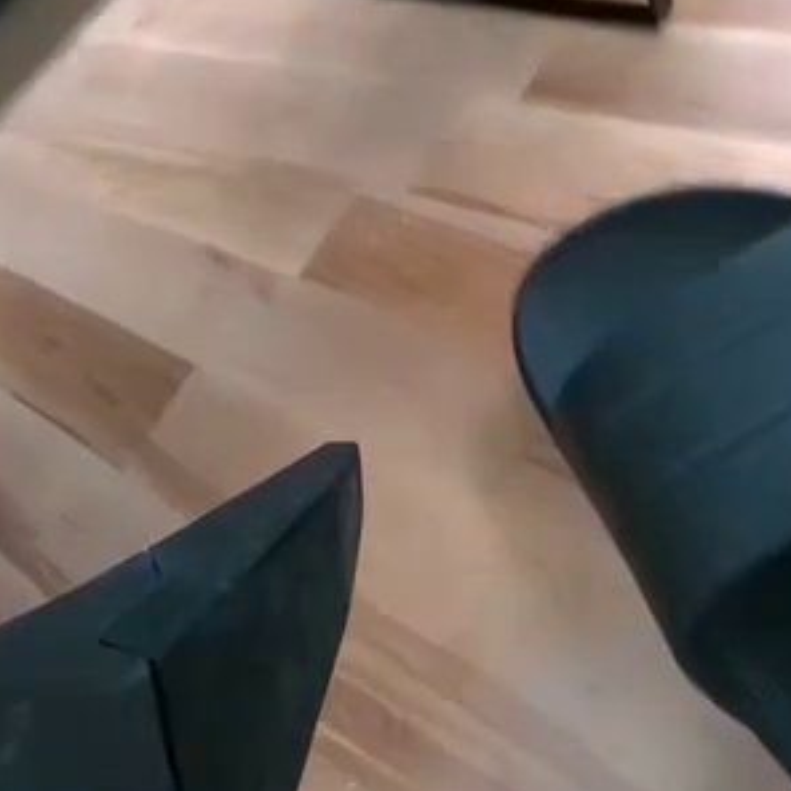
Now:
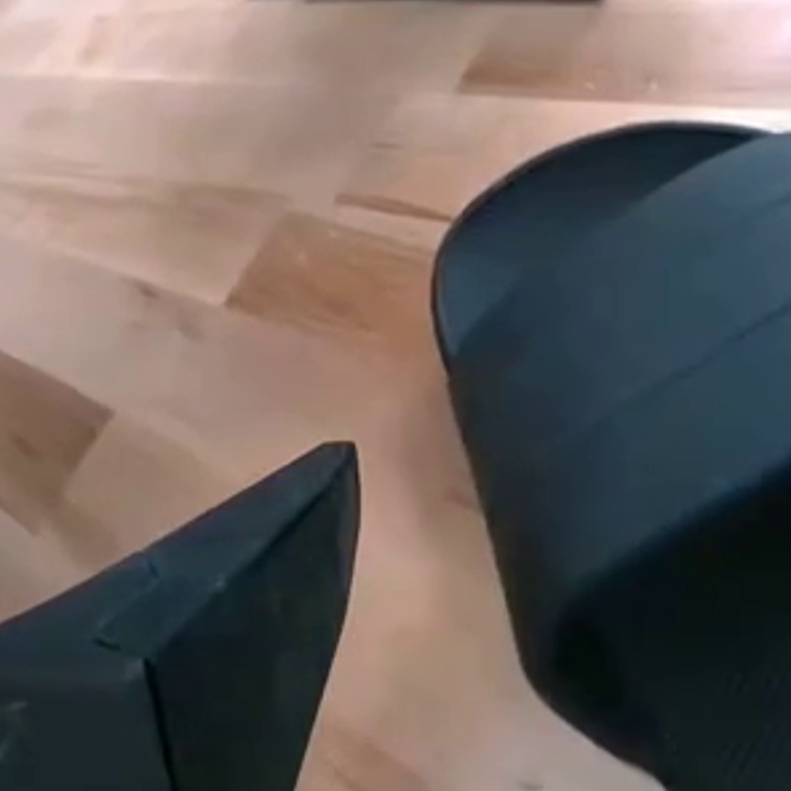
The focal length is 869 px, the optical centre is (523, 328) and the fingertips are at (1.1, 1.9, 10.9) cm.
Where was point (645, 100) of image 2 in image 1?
[696, 127]
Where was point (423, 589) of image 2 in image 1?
[496, 534]
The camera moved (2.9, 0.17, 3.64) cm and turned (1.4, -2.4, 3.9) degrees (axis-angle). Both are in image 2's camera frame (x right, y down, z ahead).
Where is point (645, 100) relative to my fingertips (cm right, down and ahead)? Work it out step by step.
Same point in image 1: (696, 127)
Lens distortion: small
With the camera's turn undone = (696, 127) rotated by (-1.4, 2.4, -3.9) degrees = (720, 135)
Parallax in x = 720 - 645 = 75 px
Pixels from centre = 720 - 523 = 197 px
Depth = (focal length × move right - pixels from centre × move ahead) / parallax = (869 × 2.9 - 197 × 3.64) / 75 = (2520.1 - 717.08) / 75 = 1803.02 / 75 = 24.0 cm
Right of the camera = (x - centre x) × depth / focal length = (645 - 523) × 24.0 / 869 = 3.4 cm
Down from the camera = (y - centre y) × depth / focal length = (100 - 328) × 24.0 / 869 = -6.3 cm
Offset = (right, down, depth) - fingertips = (3.4, -6.3, 24.0) - (1.1, 1.9, 10.9) = (2.3, -8.2, 13.1) cm
Is that point where the fingertips would close? no
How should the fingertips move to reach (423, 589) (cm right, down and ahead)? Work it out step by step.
Same point in image 1: (496, 534)
Lens distortion: small
With the camera's turn undone = (496, 534) rotated by (-1.4, 2.4, -3.9) degrees = (547, 557)
Parallax in x = 547 - 423 = 124 px
Pixels from centre = 547 - 523 = 24 px
Depth = (focal length × move right - pixels from centre × move ahead) / parallax = (869 × 2.9 - 24 × 3.64) / 124 = (2520.1 - 87.36) / 124 = 2432.74 / 124 = 19.6 cm
Right of the camera = (x - centre x) × depth / focal length = (423 - 523) × 19.6 / 869 = -2.3 cm
Down from the camera = (y - centre y) × depth / focal length = (589 - 328) × 19.6 / 869 = 5.9 cm
Offset = (right, down, depth) - fingertips = (-2.3, 5.9, 19.6) - (1.1, 1.9, 10.9) = (-3.4, 4.0, 8.7) cm
Is that point where the fingertips would close? no
